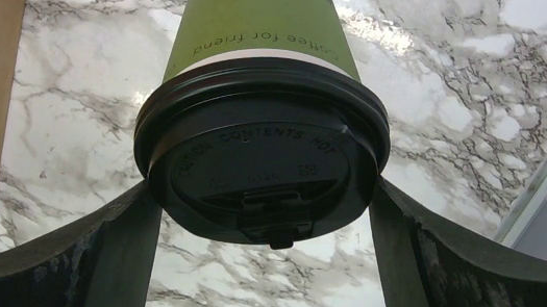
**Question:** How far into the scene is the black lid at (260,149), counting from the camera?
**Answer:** ~0.116 meters.

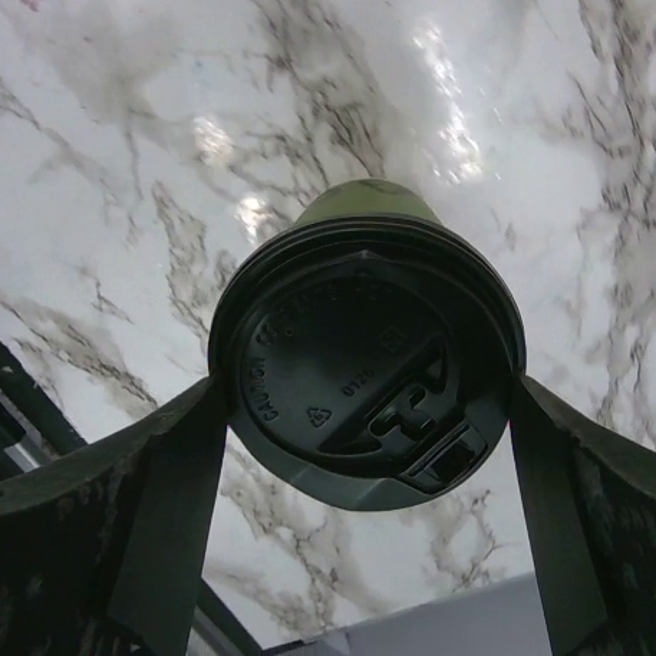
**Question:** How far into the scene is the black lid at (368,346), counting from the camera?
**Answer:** ~0.147 meters.

